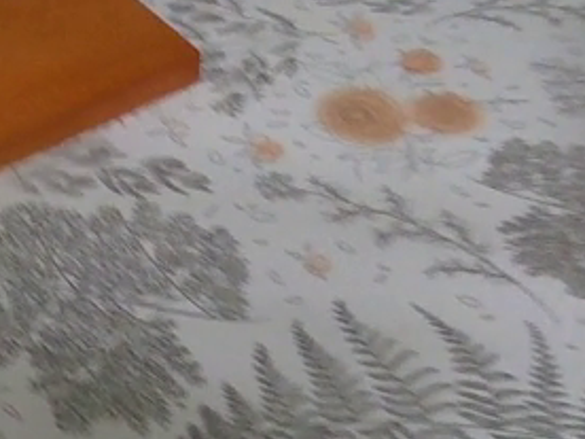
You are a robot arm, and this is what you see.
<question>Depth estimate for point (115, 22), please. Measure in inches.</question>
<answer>15.6</answer>
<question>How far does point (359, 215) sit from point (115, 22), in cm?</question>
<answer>15.3</answer>
